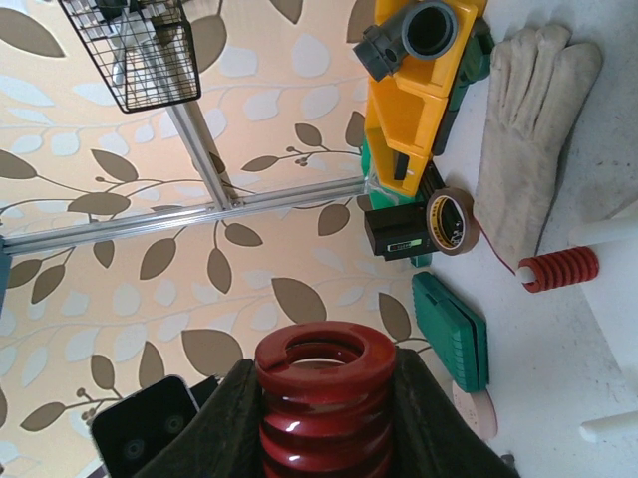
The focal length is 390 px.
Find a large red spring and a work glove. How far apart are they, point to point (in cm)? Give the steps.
Large red spring: pixel (325, 383), depth: about 7.2 cm
Work glove: pixel (529, 119), depth: about 34.2 cm
Offset in the image plane: about 23.0 cm
Depth offset = 34.2 - 7.2 = 27.0 cm
Distance = sqrt(offset in the image plane^2 + depth offset^2) = sqrt(23.0^2 + 27.0^2) = 35.5 cm
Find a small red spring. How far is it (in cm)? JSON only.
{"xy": [558, 269], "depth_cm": 30.6}
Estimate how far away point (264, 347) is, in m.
0.091
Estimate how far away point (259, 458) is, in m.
0.083
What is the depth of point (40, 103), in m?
0.624
